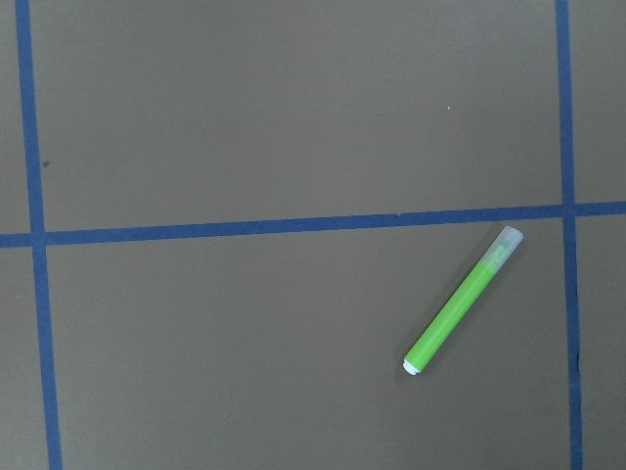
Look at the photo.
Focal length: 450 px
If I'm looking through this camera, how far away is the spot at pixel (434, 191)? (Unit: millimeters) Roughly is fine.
approx. 350 millimetres
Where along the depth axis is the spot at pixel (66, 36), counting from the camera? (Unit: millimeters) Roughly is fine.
approx. 336 millimetres
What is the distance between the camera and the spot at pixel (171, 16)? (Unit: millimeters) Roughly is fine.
approx. 338 millimetres
